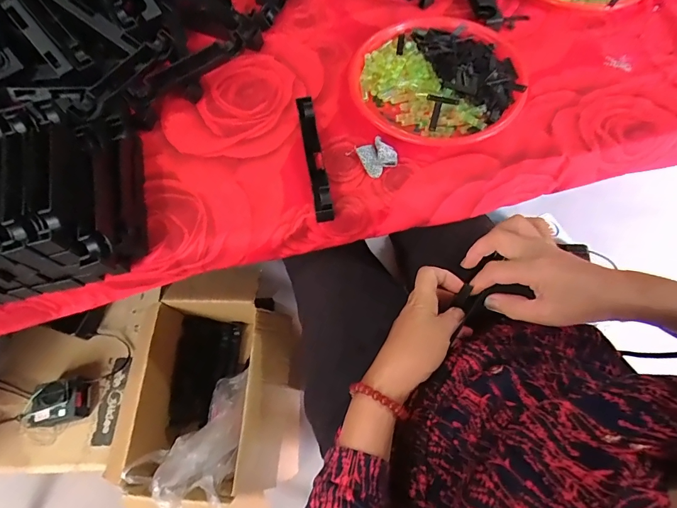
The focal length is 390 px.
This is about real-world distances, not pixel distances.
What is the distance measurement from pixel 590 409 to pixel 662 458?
75mm

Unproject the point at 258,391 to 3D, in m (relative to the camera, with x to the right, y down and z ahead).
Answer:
(-0.135, 0.230, 0.648)

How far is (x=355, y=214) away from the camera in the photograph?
537 mm

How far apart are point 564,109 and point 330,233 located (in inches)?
16.35

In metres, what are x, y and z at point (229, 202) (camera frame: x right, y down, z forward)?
(-0.155, -0.073, 0.549)

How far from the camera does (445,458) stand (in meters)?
0.337

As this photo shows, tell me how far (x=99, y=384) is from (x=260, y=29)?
2.358ft

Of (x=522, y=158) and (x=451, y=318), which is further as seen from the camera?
(x=522, y=158)

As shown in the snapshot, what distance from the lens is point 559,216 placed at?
1.012 meters

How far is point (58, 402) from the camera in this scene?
2.314 ft

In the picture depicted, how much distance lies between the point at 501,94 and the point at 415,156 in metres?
0.170

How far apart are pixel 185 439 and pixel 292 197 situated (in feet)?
1.426

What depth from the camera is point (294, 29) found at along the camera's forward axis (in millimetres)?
679

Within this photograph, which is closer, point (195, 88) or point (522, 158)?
point (522, 158)

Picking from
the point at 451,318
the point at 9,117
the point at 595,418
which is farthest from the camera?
the point at 9,117

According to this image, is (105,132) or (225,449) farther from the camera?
(225,449)

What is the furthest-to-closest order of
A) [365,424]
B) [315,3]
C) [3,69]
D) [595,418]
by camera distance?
[315,3] > [3,69] > [365,424] > [595,418]

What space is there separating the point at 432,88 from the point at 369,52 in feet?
0.370

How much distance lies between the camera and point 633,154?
592mm

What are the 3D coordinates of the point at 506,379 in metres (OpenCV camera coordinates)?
(0.150, 0.112, 0.348)

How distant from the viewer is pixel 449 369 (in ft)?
1.323

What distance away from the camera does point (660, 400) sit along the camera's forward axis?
0.843ft

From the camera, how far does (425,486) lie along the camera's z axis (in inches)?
13.30
